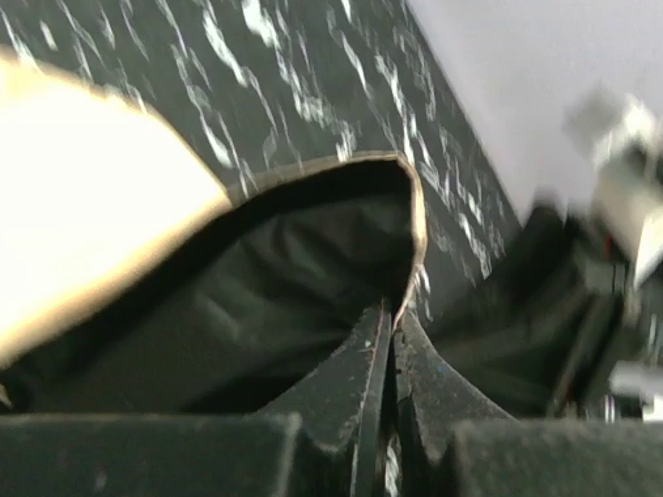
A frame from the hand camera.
What's the depth to the spot at <442, 179>? A rough figure will do. Spell it out. sixty-one centimetres
Of the spot at <432, 76> and the spot at <130, 50>, which has the smaller depth? the spot at <130, 50>
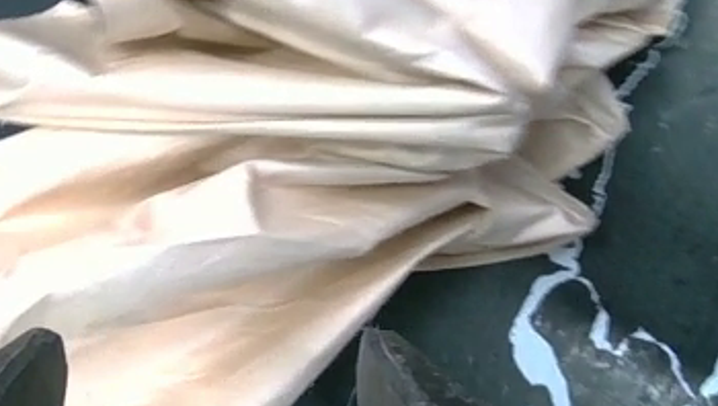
What's the depth to the spot at <327, 25>? A rough figure will do. Spell it out. sixteen centimetres
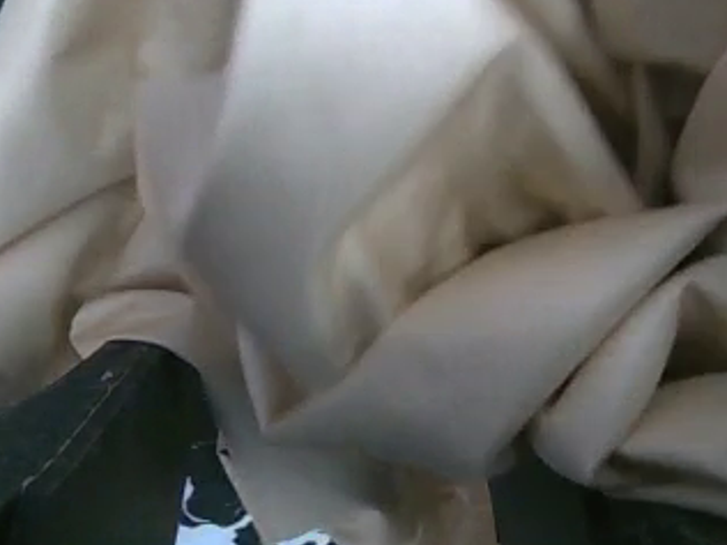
What's the depth to the spot at <668, 224>? A rough figure will do. Spell it out. nine centimetres
